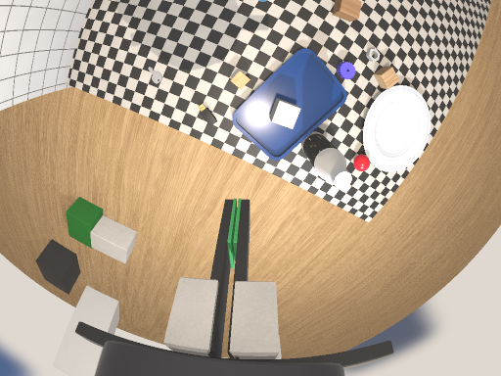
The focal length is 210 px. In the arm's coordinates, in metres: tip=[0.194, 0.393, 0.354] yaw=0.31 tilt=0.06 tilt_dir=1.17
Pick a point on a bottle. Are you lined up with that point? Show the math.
Bottle: pixel (327, 160)
Where the gripper would land: (244, 111)
Gap right in the image ≈ 0.133 m
Gap up in the image ≈ -0.052 m
Image right, in the arm's axes = (cos(yaw), sin(yaw)) = (cos(0.31), sin(0.31)) = (0.952, 0.305)
Image up, in the arm's axes = (-sin(yaw), cos(yaw)) = (-0.305, 0.952)
Move = gap right × image right + gap up × image up = 0.133 × (0.952, 0.305) + (-0.052) × (-0.305, 0.952) = (0.142, -0.009) m
New position = tip + move = (0.194, 0.393) + (0.142, -0.009) = (0.336, 0.384) m
Distance to move = √(0.142² + (-0.009)²) = 0.142 m
Lined up (within 0.02 m)? 0.142 ≥ 0.02, so no
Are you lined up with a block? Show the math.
Block: pixel (240, 79)
Where the gripper would land: (244, 111)
Gap right in the image ≈ -0.006 m
Gap up in the image ≈ 0.064 m
Image right, in the arm's axes = (cos(yaw), sin(yaw)) = (cos(0.31), sin(0.31)) = (0.952, 0.305)
Image up, in the arm's axes = (-sin(yaw), cos(yaw)) = (-0.305, 0.952)
Move = gap right × image right + gap up × image up = -0.006 × (0.952, 0.305) + 0.064 × (-0.305, 0.952) = (-0.025, 0.059) m
New position = tip + move = (0.194, 0.393) + (-0.025, 0.059) = (0.169, 0.452) m
Distance to move = √((-0.025)² + 0.059²) = 0.064 m
Lined up (within 0.02 m)? 0.064 ≥ 0.02, so no
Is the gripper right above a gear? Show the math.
Gear: pixel (345, 70)
Where the gripper would land: (244, 111)
Gap right in the image ≈ 0.197 m
Gap up in the image ≈ 0.097 m
Image right, in the arm's axes = (cos(yaw), sin(yaw)) = (cos(0.31), sin(0.31)) = (0.952, 0.305)
Image up, in the arm's axes = (-sin(yaw), cos(yaw)) = (-0.305, 0.952)
Move = gap right × image right + gap up × image up = 0.197 × (0.952, 0.305) + 0.097 × (-0.305, 0.952) = (0.158, 0.152) m
New position = tip + move = (0.194, 0.393) + (0.158, 0.152) = (0.352, 0.545) m
Distance to move = √(0.158² + 0.152²) = 0.219 m
Lined up (within 0.02 m)? 0.219 ≥ 0.02, so no
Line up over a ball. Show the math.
Ball: pixel (361, 163)
Where the gripper would land: (244, 111)
Gap right in the image ≈ 0.257 m
Gap up in the image ≈ -0.096 m
Image right, in the arm's axes = (cos(yaw), sin(yaw)) = (cos(0.31), sin(0.31)) = (0.952, 0.305)
Image up, in the arm's axes = (-sin(yaw), cos(yaw)) = (-0.305, 0.952)
Move = gap right × image right + gap up × image up = 0.257 × (0.952, 0.305) + (-0.096) × (-0.305, 0.952) = (0.274, -0.013) m
New position = tip + move = (0.194, 0.393) + (0.274, -0.013) = (0.468, 0.380) m
Distance to move = √(0.274² + (-0.013)²) = 0.274 m
Lined up before moving (within 0.02 m)? 0.274 ≥ 0.02, so no
